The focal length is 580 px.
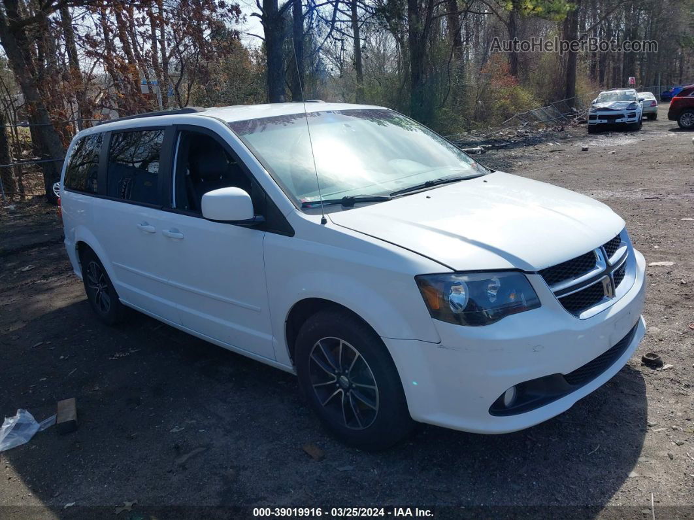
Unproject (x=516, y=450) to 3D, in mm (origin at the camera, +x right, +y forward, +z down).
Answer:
(918, 3123, 1033)

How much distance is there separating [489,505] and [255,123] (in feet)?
8.97

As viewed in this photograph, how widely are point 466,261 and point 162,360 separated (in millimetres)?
3029

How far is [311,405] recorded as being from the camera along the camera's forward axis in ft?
11.3

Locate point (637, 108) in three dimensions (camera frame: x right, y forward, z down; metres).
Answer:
(11.66, 23.16, -6.09)

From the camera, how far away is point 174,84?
14648 mm

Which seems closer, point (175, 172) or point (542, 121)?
point (175, 172)

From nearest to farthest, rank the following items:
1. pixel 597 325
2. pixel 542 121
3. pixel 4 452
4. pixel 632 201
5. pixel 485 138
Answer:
pixel 597 325
pixel 4 452
pixel 632 201
pixel 485 138
pixel 542 121

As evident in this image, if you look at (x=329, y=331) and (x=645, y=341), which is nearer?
(x=329, y=331)

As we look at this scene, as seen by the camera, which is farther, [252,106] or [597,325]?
[252,106]

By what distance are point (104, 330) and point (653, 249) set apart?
5817 mm

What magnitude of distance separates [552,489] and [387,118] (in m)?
3.00

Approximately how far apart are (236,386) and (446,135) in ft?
65.7

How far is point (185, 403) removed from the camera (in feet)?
13.2

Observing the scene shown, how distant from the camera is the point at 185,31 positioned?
542 inches

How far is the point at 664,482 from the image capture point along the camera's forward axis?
2.79m

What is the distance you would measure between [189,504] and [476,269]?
1.89 metres

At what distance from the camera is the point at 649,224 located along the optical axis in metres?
7.42

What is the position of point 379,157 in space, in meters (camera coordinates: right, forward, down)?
(0.22, 3.99, -0.71)

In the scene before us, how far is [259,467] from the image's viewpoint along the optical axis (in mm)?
3215

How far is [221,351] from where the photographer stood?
4.83m

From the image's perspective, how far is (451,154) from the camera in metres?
4.50

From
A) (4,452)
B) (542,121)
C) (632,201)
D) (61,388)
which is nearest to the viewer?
(4,452)
